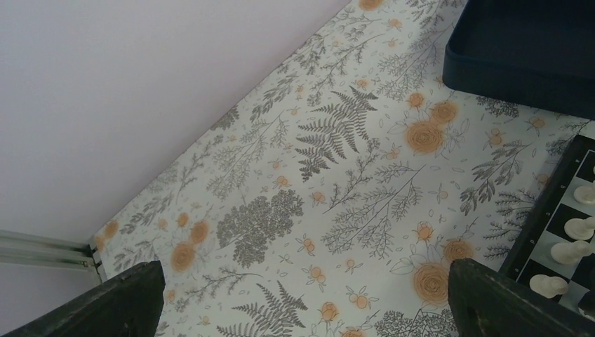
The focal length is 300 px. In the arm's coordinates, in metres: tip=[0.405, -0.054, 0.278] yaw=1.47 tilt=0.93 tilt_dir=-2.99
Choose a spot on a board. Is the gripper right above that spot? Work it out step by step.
Board: at (530, 261)
Spot straight below the gripper: (386, 302)
Gap right in the picture ≈ 0.137 m
Gap up in the picture ≈ 0.031 m
Picture right, in the arm's axes = (cos(yaw), sin(yaw)) = (cos(1.47), sin(1.47)) = (0.101, 0.995)
Picture up, in the arm's axes = (-sin(yaw), cos(yaw)) = (-0.995, 0.101)
Move = gap right * picture right + gap up * picture up = 0.137 * (0.101, 0.995) + 0.031 * (-0.995, 0.101) = (-0.017, 0.139) m
New position = tip + move = (0.405, -0.054) + (-0.017, 0.139) = (0.388, 0.085) m
Length of the move = sqrt((-0.017)^2 + 0.139^2) = 0.140 m
Lined up (within 0.02 m)? 0.140 >= 0.02, so no
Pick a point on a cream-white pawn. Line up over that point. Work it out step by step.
Cream-white pawn: at (569, 252)
Spot straight below the gripper: (386, 302)
Gap right in the picture ≈ 0.167 m
Gap up in the picture ≈ 0.037 m
Picture right, in the arm's axes = (cos(yaw), sin(yaw)) = (cos(1.47), sin(1.47)) = (0.101, 0.995)
Picture up, in the arm's axes = (-sin(yaw), cos(yaw)) = (-0.995, 0.101)
Move = gap right * picture right + gap up * picture up = 0.167 * (0.101, 0.995) + 0.037 * (-0.995, 0.101) = (-0.020, 0.170) m
New position = tip + move = (0.405, -0.054) + (-0.020, 0.170) = (0.385, 0.116) m
Length of the move = sqrt((-0.020)^2 + 0.170^2) = 0.171 m
Lined up before moving (within 0.02 m)? 0.171 >= 0.02, so no
